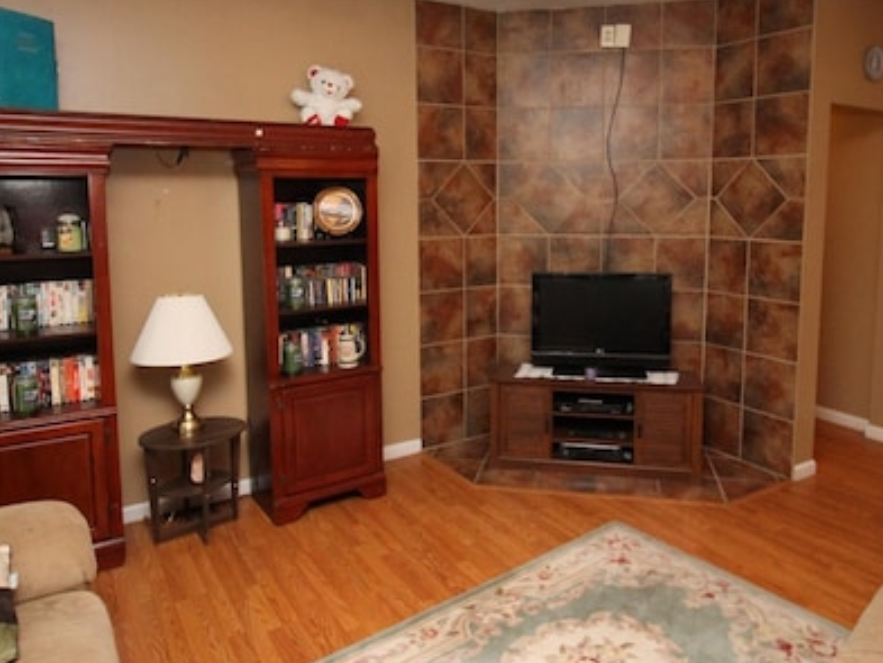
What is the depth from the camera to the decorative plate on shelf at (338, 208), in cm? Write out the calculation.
Edges: (312, 211), (364, 211)
Physical size parallel to the image plane ≈ 25.2 cm
Size in the image = 364 - 312 = 52 px
Focal length ≈ 710 px
Distance from the camera = focal length * physical size / size in the image = 710 * 25.2 / 52 = 344.1 cm
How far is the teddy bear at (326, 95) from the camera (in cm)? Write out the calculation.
Edges: (290, 99), (360, 99)
Physical size parallel to the image plane ≈ 34.5 cm
Size in the image = 360 - 290 = 70 px
Distance from the camera = focal length * physical size / size in the image = 710 * 34.5 / 70 = 349.9 cm
